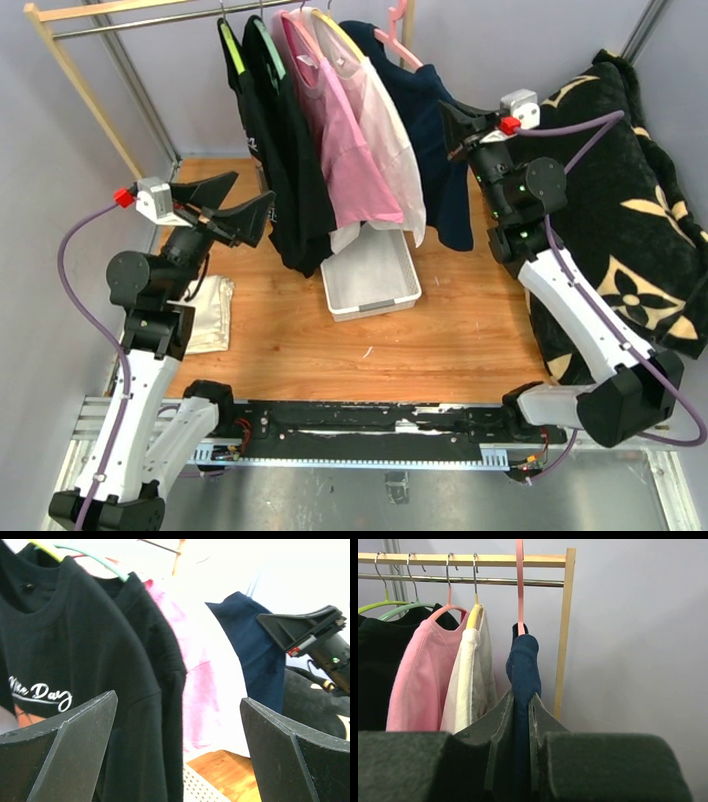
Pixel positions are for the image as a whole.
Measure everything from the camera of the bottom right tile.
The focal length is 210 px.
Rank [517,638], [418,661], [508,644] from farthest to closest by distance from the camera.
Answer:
[508,644]
[418,661]
[517,638]

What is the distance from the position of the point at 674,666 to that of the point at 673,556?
0.211 meters

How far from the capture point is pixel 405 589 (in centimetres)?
75.5

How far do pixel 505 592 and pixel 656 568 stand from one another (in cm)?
35.4

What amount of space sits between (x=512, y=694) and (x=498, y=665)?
0.532m

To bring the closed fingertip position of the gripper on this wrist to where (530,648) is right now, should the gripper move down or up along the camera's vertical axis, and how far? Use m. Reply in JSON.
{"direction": "up", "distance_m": 0.036}

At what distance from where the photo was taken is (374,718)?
0.300 m

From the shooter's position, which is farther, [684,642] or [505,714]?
[684,642]

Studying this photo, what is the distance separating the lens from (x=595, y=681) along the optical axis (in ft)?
1.735

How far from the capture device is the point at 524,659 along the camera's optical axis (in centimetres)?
15.4

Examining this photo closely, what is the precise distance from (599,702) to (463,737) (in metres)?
0.513

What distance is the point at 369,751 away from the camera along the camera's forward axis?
0.032 metres

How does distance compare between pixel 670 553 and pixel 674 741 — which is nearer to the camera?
pixel 670 553

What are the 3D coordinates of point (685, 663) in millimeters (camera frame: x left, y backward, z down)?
(-313, -427, -12)

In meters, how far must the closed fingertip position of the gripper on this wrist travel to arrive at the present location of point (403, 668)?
0.167

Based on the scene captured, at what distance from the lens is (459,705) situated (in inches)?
8.71

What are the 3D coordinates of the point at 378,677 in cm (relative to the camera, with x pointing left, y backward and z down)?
(21.8, -30.0, 1.3)

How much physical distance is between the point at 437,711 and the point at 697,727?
516mm

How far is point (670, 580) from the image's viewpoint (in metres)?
0.398

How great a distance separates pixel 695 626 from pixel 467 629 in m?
0.417

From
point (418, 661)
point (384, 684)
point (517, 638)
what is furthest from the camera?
point (384, 684)

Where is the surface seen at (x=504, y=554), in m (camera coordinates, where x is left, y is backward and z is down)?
(0.069, -0.550, -0.299)

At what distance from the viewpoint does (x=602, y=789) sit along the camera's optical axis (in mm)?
29

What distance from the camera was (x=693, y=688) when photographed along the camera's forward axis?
43.4cm

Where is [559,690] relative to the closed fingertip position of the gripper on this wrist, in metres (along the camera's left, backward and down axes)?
(-0.055, -0.226, 0.018)

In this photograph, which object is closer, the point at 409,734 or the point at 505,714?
the point at 409,734

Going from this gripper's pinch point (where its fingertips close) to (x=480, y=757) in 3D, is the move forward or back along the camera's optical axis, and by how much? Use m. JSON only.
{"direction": "back", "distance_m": 0.102}
